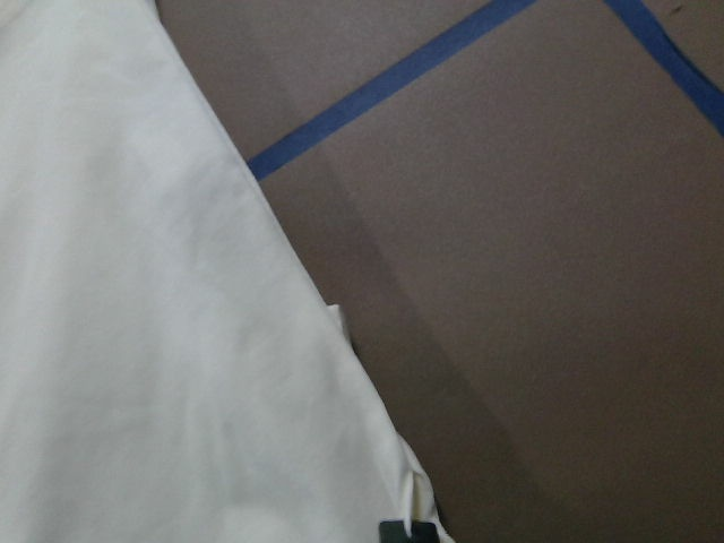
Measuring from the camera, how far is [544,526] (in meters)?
0.167

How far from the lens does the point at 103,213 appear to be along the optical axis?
21.6 centimetres

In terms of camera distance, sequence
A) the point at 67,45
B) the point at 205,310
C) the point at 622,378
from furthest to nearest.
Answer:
1. the point at 67,45
2. the point at 205,310
3. the point at 622,378

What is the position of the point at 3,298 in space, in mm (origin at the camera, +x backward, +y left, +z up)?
(-219, 151, -12)

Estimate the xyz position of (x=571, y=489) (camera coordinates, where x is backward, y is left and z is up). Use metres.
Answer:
(-0.167, -0.067, -0.070)

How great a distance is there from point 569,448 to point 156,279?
16.1cm

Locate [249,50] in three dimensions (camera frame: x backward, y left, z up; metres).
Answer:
(-0.219, 0.048, 0.092)

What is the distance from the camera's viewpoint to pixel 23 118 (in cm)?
23.6

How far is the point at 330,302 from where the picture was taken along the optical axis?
0.193 meters

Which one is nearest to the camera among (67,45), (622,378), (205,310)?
(622,378)

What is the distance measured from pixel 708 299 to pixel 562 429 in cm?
6.3

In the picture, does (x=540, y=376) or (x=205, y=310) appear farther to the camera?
(x=205, y=310)

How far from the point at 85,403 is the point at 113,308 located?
0.038m

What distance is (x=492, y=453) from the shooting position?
6.84 inches

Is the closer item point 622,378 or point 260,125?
point 622,378

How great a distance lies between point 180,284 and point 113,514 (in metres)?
0.087

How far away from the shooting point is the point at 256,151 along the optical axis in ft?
0.689

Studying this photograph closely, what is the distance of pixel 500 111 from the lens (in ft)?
0.632

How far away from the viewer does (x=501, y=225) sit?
185mm

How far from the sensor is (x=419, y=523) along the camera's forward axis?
0.151m

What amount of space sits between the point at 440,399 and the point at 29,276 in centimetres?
17.6

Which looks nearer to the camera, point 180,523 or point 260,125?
point 180,523

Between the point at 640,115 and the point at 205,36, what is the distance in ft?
0.578
